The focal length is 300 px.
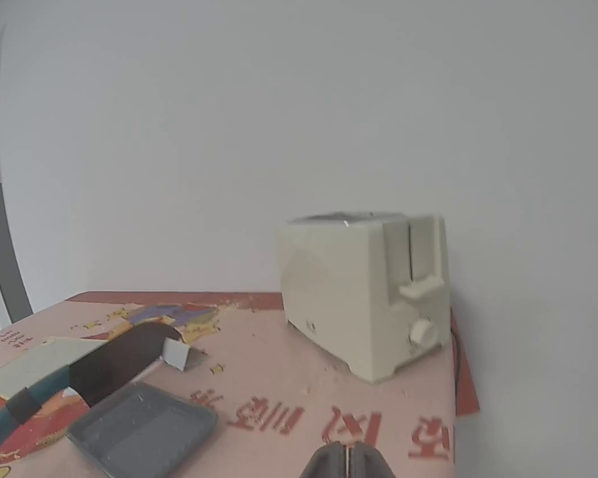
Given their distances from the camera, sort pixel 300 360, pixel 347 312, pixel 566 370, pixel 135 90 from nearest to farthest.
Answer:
pixel 347 312
pixel 300 360
pixel 566 370
pixel 135 90

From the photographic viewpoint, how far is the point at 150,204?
75.0cm

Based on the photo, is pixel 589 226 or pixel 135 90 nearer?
pixel 589 226

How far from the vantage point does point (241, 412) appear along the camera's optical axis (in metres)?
0.257

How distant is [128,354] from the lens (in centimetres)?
34.0

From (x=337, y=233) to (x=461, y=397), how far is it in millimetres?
445

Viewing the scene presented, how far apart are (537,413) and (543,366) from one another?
123 mm

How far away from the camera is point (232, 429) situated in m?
0.234

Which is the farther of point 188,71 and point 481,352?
point 188,71

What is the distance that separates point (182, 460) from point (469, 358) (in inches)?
19.75

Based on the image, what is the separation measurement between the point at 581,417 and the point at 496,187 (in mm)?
518

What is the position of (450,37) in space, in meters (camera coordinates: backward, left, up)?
(-0.402, -0.226, 0.340)

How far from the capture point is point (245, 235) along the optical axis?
0.631m

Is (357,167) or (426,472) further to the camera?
(357,167)

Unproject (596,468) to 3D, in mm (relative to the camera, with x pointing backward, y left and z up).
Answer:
(-335, -694, -517)

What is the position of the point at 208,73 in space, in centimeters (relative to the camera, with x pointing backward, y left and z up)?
(-61.0, 20.1, 35.9)

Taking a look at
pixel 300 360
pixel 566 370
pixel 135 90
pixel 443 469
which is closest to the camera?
pixel 443 469

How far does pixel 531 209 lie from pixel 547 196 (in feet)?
0.115

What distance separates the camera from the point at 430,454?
0.164 m

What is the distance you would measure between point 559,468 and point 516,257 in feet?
1.829

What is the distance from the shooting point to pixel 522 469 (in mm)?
427

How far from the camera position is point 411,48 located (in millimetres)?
433

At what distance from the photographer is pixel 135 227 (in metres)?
0.793
